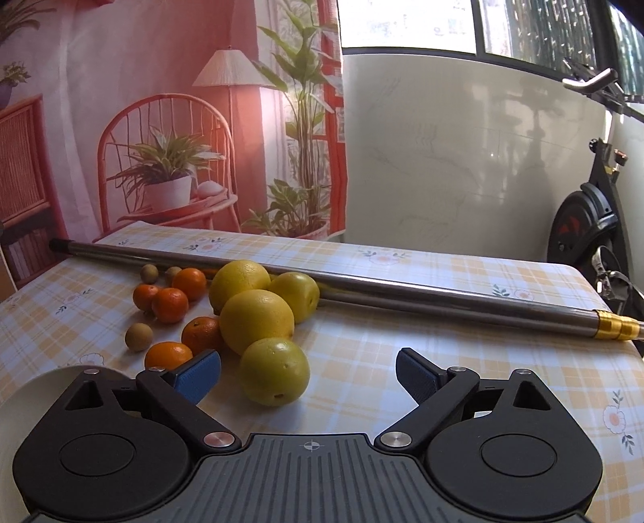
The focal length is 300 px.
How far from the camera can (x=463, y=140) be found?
1.052 m

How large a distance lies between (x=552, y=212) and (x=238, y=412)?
1.485 m

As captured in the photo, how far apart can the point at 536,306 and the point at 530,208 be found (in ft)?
3.939

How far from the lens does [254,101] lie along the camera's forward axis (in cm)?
80.4

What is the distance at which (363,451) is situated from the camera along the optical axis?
0.054m

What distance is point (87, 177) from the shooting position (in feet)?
1.911

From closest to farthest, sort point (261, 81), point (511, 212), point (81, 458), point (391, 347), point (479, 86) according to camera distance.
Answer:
point (81, 458) < point (391, 347) < point (261, 81) < point (479, 86) < point (511, 212)

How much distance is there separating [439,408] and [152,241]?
0.553m

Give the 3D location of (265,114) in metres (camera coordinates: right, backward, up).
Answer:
(-0.134, -0.849, 0.531)

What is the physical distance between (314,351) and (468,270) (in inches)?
9.40

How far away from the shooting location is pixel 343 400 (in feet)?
0.653

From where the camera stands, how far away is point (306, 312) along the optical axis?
10.42 inches

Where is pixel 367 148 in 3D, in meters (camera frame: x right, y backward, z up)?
(0.258, -1.204, 0.578)

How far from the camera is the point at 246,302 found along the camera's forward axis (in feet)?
0.732

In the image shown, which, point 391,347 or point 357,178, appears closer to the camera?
point 391,347

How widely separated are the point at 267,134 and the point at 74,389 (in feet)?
3.152

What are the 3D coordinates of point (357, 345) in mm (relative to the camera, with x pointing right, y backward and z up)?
(42, -247, -54)

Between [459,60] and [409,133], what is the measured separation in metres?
0.427

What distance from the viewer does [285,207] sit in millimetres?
1040

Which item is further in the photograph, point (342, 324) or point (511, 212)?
point (511, 212)

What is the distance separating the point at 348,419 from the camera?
0.185 metres

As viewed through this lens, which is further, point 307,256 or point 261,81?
point 261,81

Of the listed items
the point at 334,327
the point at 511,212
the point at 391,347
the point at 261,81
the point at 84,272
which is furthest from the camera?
the point at 511,212
